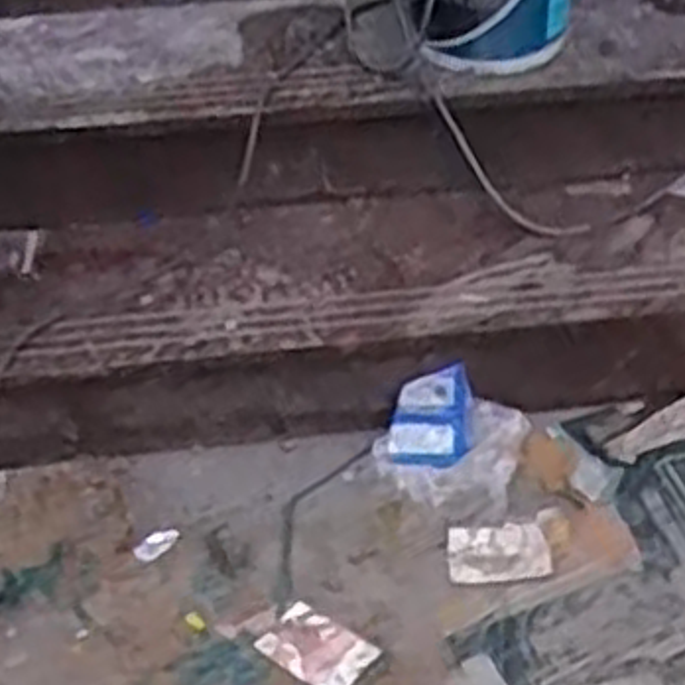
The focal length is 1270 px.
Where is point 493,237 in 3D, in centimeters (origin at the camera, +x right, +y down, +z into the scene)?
(24.5, -17.0, 206.3)

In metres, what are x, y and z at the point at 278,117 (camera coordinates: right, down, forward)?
(-0.099, -0.355, 2.049)

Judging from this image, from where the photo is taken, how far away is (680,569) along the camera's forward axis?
1.781 metres

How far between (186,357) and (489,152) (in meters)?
0.592

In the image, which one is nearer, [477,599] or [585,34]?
[477,599]

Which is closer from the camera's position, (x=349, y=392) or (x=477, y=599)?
(x=477, y=599)

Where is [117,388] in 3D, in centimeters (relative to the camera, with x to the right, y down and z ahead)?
(-34.3, 7.2, 197.1)

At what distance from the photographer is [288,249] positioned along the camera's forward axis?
213.1cm

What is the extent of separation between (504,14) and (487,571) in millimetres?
848

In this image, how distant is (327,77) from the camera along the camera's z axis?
6.795ft

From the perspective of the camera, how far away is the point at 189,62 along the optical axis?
2110 millimetres

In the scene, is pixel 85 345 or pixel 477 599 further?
pixel 85 345

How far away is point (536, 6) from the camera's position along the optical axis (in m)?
1.980

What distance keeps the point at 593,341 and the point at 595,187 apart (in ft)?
1.066

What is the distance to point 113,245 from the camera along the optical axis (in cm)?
216.3

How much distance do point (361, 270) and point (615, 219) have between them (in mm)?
431

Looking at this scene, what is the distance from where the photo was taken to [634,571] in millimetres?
1777

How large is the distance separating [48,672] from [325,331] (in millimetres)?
631

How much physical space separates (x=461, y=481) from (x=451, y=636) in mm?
280

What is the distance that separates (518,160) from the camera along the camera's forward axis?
2.093 meters

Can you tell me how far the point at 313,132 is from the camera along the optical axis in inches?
81.39
